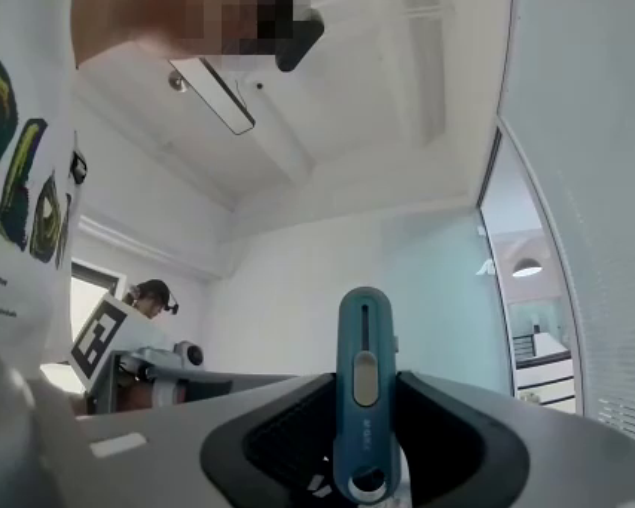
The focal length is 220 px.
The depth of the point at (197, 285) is 2.836 m.
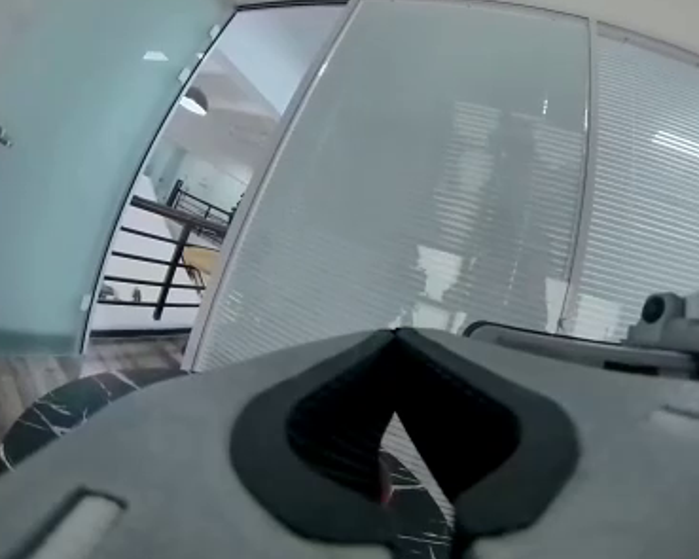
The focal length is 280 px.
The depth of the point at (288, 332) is 0.985 m.
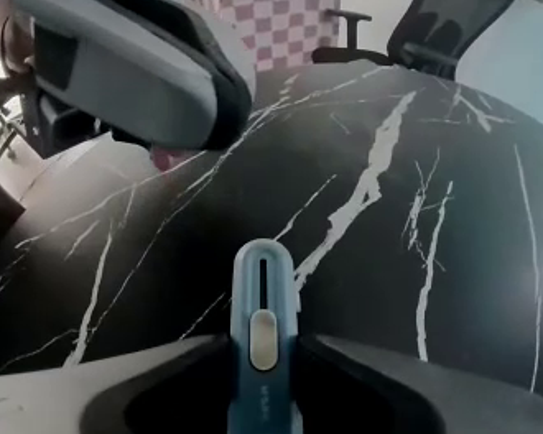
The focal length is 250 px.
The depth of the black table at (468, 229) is 0.151 m.
